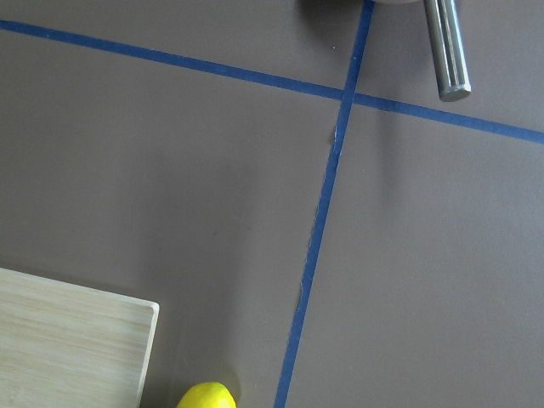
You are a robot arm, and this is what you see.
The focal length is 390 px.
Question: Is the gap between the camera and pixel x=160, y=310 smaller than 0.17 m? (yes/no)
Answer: No.

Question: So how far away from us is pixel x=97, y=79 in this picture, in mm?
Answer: About 374 mm.

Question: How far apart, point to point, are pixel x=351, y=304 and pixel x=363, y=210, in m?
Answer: About 0.089 m.

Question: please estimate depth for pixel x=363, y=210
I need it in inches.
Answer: About 14.5 in.

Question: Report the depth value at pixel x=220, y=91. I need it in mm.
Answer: About 371 mm.

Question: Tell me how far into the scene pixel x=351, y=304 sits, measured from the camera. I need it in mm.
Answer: About 367 mm.

